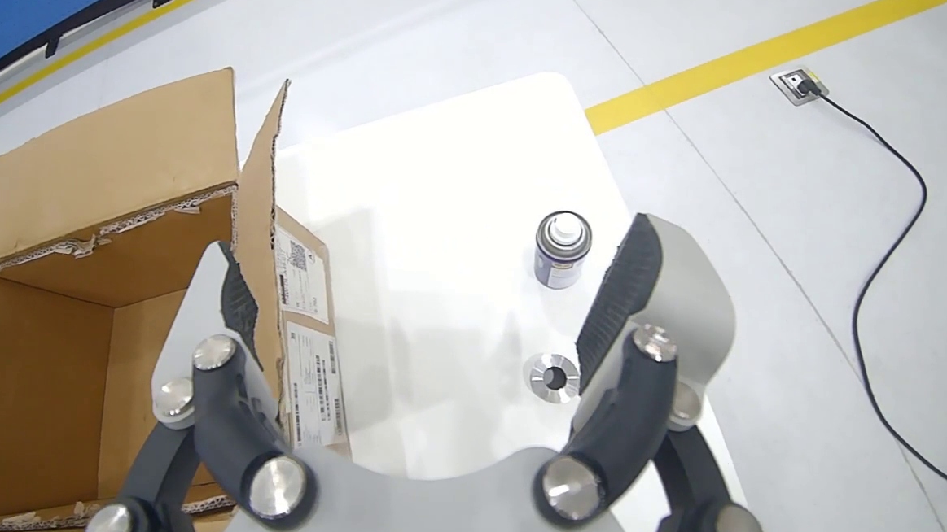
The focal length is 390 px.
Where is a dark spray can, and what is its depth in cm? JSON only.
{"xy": [559, 253], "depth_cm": 31.1}
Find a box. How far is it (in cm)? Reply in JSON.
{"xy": [97, 278], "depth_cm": 40.6}
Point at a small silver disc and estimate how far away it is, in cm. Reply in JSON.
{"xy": [553, 376], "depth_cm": 32.0}
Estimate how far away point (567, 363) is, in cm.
31.8
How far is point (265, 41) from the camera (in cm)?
161.8
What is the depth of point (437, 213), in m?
0.447
